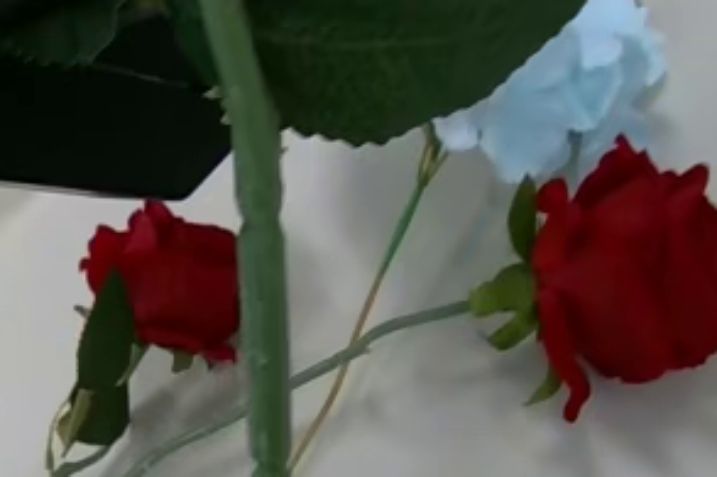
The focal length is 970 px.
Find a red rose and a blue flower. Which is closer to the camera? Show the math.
Red rose: pixel (632, 272), depth ≈ 29.5 cm
Blue flower: pixel (605, 72), depth ≈ 33.0 cm
Depths: 29.5 < 33.0
Closer to the camera: red rose
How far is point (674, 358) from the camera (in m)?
0.303
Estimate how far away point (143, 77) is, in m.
0.143
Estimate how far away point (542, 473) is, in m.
0.348
